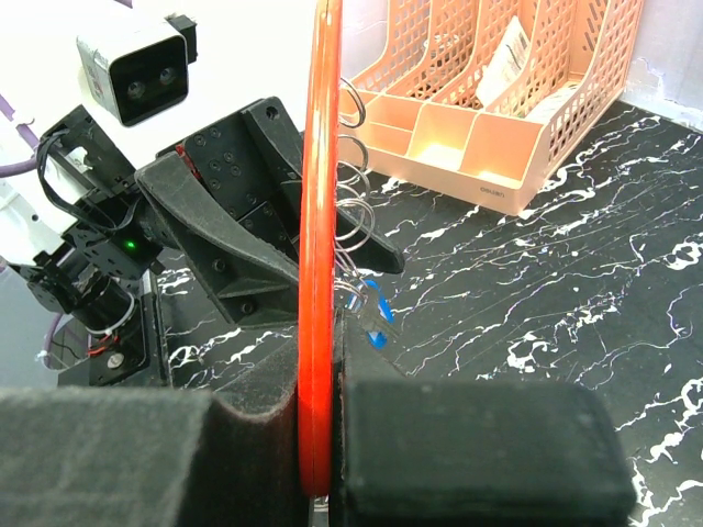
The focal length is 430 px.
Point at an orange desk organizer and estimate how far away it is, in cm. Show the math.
Pixel: (431, 136)
Edges: (376, 61), (602, 113)
Size in pixels = sqrt((602 - 376)**2 + (113 - 61)**2) = 232 px
True size ~ 34.6 cm
Depth = focal length * true size / size in pixels = 430 * 34.6 / 232 = 64.1 cm
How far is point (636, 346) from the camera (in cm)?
37.3
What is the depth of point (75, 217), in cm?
32.4
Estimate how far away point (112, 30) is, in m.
0.191
